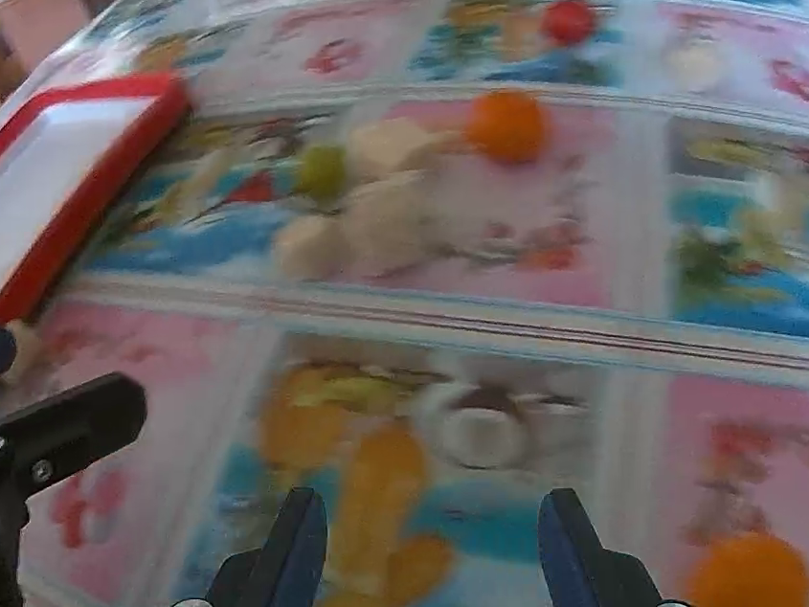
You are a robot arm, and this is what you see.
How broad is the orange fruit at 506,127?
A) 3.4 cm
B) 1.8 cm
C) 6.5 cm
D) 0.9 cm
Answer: A
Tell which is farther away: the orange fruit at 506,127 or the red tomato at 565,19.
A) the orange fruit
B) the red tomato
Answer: B
